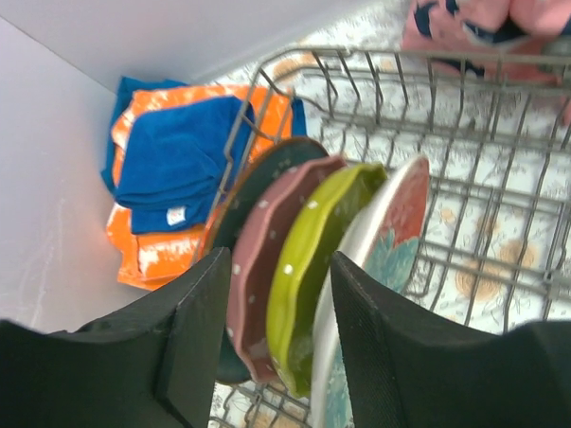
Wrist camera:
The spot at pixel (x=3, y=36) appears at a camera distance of 43.2 centimeters.
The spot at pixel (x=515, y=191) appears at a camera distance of 35.4 centimeters.
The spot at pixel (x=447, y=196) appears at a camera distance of 38.5 centimeters.
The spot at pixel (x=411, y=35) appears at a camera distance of 38.1 centimeters.
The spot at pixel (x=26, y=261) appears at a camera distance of 38.8 centimeters.
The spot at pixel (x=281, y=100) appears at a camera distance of 44.5 centimeters.
